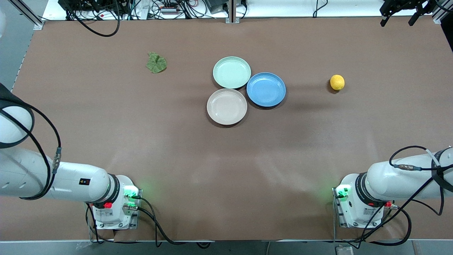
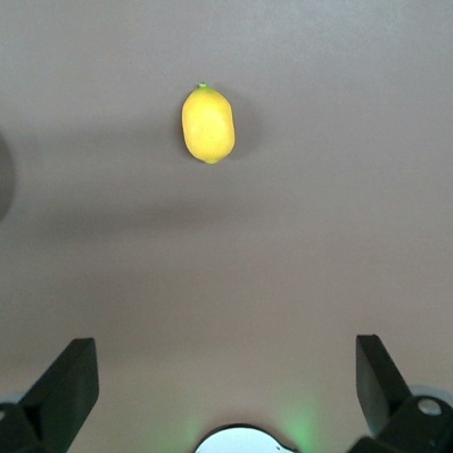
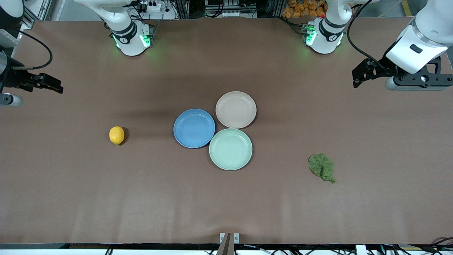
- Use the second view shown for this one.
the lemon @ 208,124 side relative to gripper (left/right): Left.
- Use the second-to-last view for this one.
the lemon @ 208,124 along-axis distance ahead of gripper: 338 mm.
